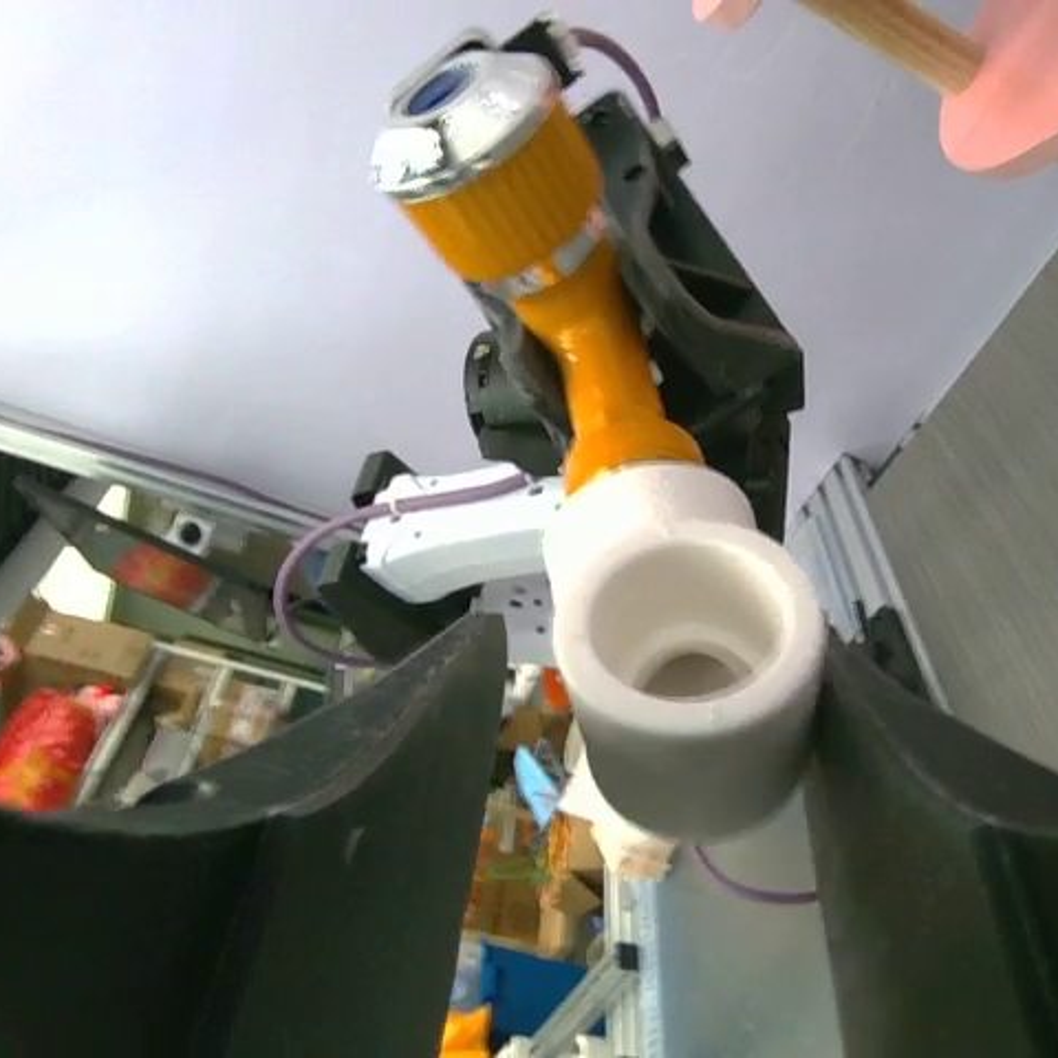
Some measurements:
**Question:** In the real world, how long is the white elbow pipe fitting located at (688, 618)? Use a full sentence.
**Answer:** The estimate for the length of the white elbow pipe fitting located at (688, 618) is 2.5 inches.

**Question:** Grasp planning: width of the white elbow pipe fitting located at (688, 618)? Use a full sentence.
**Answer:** The white elbow pipe fitting located at (688, 618) has a width of 1.4 inches.

